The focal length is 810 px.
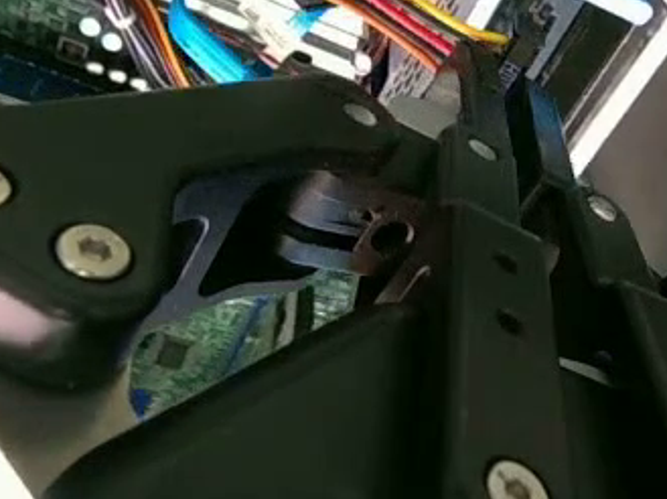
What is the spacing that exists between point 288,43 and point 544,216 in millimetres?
169

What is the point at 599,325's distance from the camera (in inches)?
4.25

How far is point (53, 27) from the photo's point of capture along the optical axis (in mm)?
328

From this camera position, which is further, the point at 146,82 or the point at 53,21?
the point at 53,21

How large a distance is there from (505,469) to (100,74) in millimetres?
299

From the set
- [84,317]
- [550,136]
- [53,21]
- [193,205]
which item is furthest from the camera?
[53,21]

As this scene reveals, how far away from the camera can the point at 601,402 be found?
0.306 feet

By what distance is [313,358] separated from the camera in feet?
0.271

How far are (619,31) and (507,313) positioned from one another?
11.0 centimetres

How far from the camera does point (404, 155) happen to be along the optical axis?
0.121 m

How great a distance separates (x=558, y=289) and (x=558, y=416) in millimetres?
44

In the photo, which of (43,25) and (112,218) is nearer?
(112,218)

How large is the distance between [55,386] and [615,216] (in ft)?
0.288

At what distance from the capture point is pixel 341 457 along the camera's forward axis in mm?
74

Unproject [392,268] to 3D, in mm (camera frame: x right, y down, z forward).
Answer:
(9, 3, 121)

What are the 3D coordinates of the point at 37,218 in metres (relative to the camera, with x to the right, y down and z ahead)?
(-0.027, -0.003, 0.077)

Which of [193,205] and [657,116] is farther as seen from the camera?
[657,116]

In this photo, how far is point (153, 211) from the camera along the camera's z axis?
83mm

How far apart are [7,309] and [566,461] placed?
50mm

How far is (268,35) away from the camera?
0.279m

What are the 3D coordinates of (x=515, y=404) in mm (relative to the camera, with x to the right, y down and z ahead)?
(17, 15, 77)

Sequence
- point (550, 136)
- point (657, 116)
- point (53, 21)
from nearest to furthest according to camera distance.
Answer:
point (550, 136)
point (657, 116)
point (53, 21)

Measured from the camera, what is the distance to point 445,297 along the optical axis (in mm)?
89
